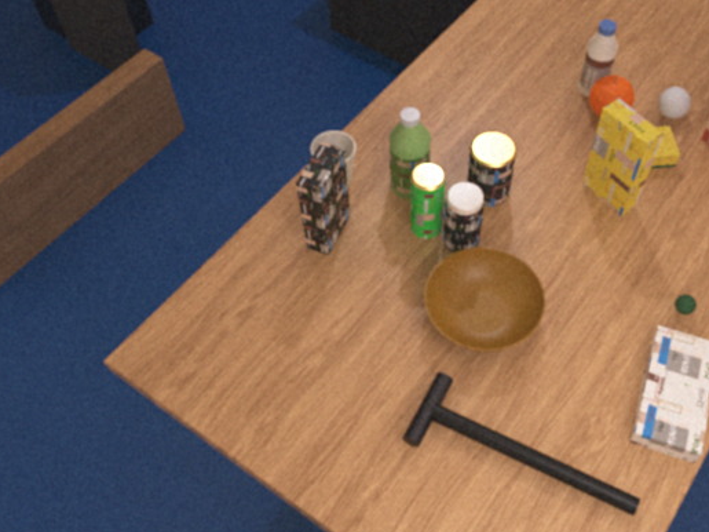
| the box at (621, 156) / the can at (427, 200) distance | 32 cm. |
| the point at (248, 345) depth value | 123 cm. |
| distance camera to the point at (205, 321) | 125 cm. |
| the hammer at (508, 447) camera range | 109 cm. |
